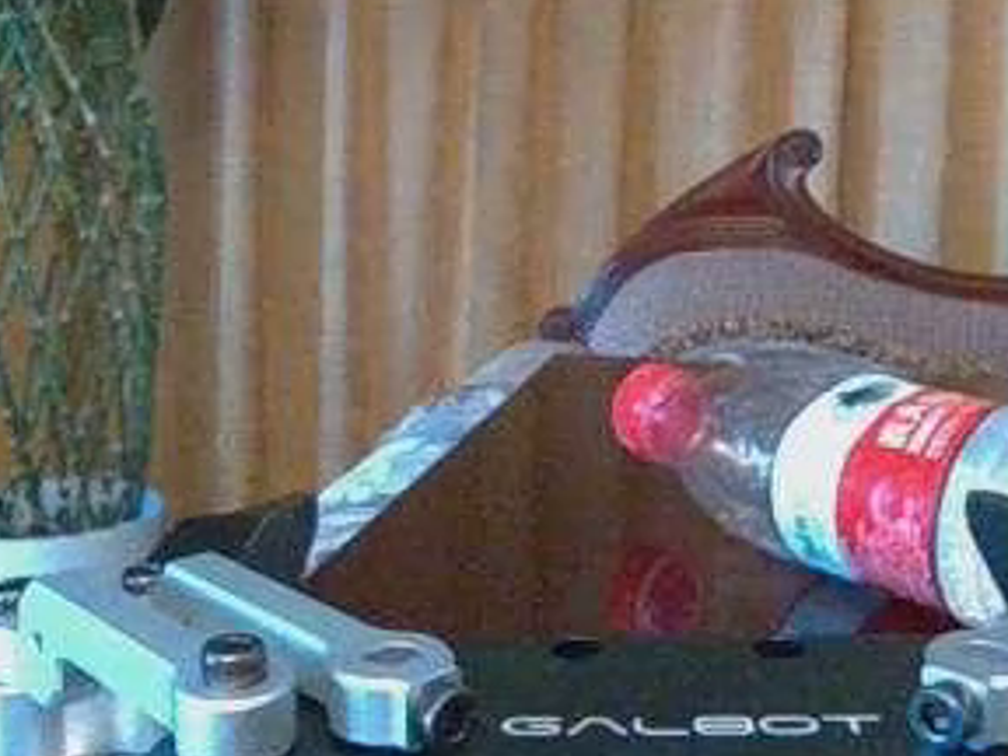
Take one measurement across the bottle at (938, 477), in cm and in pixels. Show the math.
Physical size ≈ 5.8 cm
Edges: (910, 598), (958, 394)
Size in pixels = √((958 - 910)² + (598 - 394)²) = 210 px
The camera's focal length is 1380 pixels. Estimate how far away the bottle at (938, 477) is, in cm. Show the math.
Distance from the camera = focal length · physical size / size in pixels = 1380 · 5.8 / 210 = 38.1 cm
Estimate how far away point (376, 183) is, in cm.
250.5
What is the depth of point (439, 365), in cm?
252.4
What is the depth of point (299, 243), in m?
2.525
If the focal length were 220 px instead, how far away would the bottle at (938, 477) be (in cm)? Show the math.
Distance from the camera = focal length · physical size / size in pixels = 220 · 5.8 / 210 = 6.1 cm
